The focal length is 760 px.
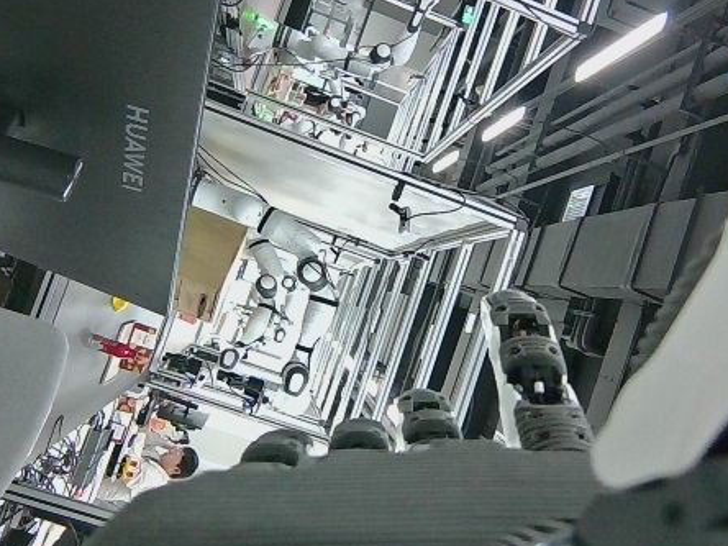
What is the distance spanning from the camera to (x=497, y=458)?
0.133 metres

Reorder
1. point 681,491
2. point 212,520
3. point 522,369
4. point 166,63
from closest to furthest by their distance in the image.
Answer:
point 681,491 < point 212,520 < point 522,369 < point 166,63

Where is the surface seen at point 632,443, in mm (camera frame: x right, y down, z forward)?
(33, 21, 93)

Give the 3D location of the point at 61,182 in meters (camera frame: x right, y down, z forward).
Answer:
(-0.247, -0.074, 0.624)

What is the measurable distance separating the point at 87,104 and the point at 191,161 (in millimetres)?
96

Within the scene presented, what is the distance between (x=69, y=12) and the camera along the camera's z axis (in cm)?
58.0

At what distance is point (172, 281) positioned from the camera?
0.810 metres

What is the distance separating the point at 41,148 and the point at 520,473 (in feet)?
1.960

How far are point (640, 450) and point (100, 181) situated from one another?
69.0 centimetres

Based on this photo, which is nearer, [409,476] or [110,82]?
[409,476]

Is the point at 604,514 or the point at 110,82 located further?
the point at 110,82

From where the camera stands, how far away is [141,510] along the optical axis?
0.112m

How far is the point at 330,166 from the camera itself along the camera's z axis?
231.1 centimetres

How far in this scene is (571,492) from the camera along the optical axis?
0.122 meters

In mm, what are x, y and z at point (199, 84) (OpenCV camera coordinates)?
(-131, -150, 607)

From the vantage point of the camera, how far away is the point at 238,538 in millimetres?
106

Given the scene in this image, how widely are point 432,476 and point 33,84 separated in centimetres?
62.3

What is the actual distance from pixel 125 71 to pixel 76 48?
0.134 ft

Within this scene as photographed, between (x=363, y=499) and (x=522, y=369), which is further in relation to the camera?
(x=522, y=369)

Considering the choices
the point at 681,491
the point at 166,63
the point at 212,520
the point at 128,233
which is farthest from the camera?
the point at 128,233

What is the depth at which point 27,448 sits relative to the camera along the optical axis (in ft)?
5.534

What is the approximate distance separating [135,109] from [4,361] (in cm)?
128.4

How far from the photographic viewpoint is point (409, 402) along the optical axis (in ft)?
0.852
